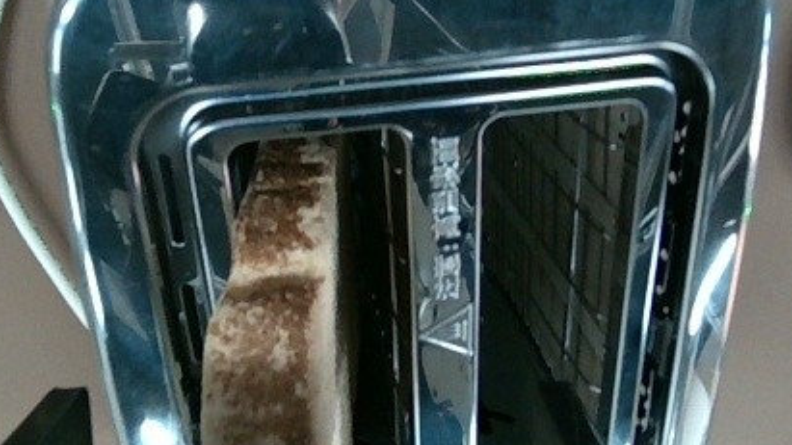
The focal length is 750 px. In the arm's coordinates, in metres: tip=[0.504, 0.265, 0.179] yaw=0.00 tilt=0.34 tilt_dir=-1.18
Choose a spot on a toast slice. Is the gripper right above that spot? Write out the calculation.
Toast slice: at (284, 359)
Going straight down, the gripper lands at: (318, 398)
Offset right in the image ≈ -0.007 m
Offset up in the image ≈ 0.033 m
Image right, in the arm's axes = (cos(yaw), sin(yaw)) = (cos(0.00), sin(0.00)) = (1.000, 0.000)
Image up, in the arm's axes = (-sin(yaw), cos(yaw)) = (0.000, 1.000)
Move = offset right × image right + offset up × image up = -0.007 × (1.000, 0.000) + 0.033 × (0.000, 1.000) = (-0.007, 0.033) m
Target = tip + move = (0.504, 0.265) + (-0.007, 0.033) = (0.497, 0.298) m
Length of the move = √((-0.007)² + 0.033²) = 0.034 m
Lined up (within 0.02 m)? 0.034 ≥ 0.02, so no
